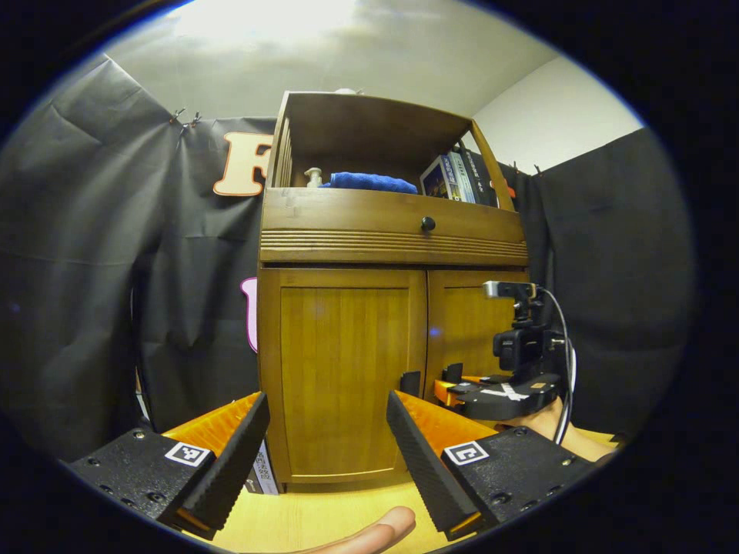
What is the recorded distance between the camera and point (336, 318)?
1.183ft

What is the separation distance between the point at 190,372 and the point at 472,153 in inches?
44.91

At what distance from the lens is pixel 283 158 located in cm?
51.8

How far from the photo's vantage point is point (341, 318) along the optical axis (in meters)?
0.36

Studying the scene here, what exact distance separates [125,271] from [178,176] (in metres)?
0.44

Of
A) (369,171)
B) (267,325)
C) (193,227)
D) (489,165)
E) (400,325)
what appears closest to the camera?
(267,325)

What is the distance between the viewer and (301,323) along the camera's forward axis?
34.5 cm

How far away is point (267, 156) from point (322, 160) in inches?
7.96

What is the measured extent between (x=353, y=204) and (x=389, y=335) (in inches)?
9.73

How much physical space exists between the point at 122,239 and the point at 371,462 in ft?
2.62

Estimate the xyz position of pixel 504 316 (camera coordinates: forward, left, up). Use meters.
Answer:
(0.441, -0.278, -0.087)

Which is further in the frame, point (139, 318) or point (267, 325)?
point (139, 318)

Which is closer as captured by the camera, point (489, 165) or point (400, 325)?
point (400, 325)

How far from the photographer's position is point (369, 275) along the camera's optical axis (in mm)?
379

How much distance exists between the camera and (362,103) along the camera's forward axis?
52.6 cm

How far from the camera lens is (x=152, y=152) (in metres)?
0.44

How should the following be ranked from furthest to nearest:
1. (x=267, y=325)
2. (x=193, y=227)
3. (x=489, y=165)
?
(x=193, y=227)
(x=489, y=165)
(x=267, y=325)

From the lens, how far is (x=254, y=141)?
703 mm

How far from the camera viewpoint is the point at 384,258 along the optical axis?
382 mm

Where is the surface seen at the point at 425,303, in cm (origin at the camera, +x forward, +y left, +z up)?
(40.0, -9.4, -4.9)

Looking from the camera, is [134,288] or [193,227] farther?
[193,227]

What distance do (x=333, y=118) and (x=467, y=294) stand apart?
2.085 ft

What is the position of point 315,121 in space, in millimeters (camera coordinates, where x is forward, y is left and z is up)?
(576, 134, 522)
